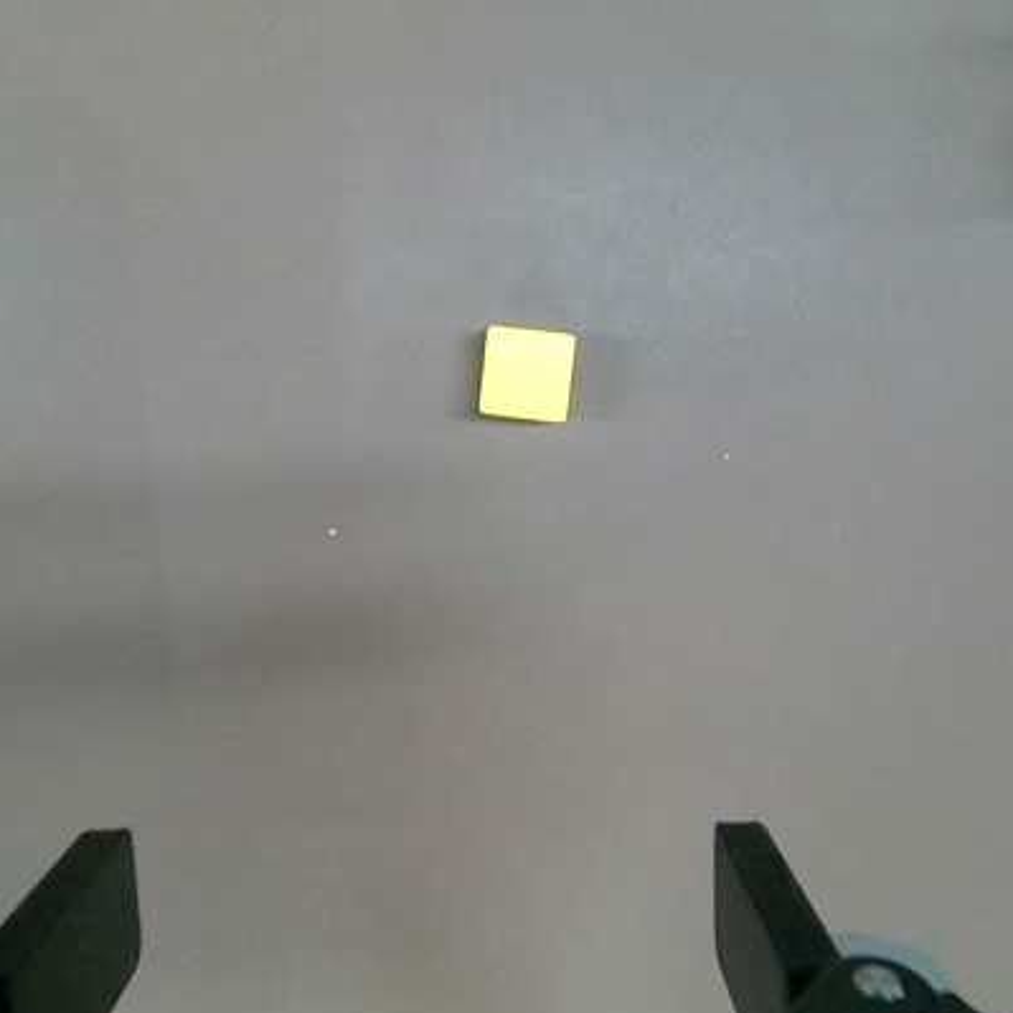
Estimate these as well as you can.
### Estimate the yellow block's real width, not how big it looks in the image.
51 millimetres

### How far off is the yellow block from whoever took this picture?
555 millimetres

